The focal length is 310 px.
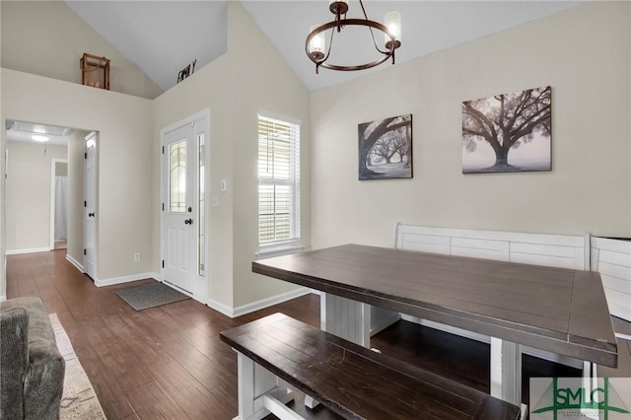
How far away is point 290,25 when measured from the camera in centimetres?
324

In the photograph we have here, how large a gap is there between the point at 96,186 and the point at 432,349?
4.62 m

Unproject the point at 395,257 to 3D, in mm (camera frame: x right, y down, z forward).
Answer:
(548, 326, 2121)

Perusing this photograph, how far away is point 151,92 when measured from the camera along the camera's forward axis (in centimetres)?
507

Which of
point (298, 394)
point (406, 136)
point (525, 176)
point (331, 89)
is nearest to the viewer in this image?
point (298, 394)

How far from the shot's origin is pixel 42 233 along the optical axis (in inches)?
273

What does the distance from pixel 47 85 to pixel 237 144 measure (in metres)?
2.64

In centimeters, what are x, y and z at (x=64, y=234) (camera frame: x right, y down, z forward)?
(-685, 66, 849)

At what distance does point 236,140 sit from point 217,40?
5.67 ft

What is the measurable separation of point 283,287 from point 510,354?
2598 mm

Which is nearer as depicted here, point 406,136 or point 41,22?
point 406,136

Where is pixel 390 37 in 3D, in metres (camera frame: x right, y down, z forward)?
(0.42, -0.96, 1.74)

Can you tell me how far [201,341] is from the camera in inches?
103

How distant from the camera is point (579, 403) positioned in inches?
60.6

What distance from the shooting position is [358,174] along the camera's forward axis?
3.51 metres

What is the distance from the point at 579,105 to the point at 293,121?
2681 mm

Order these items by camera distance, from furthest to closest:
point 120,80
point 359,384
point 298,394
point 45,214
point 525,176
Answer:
point 45,214, point 120,80, point 525,176, point 298,394, point 359,384

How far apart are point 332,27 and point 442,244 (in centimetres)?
200

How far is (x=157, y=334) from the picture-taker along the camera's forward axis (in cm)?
275

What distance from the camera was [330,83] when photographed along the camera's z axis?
146 inches

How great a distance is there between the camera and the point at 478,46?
265 centimetres

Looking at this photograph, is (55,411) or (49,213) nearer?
(55,411)

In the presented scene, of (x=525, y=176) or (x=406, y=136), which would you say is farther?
(x=406, y=136)
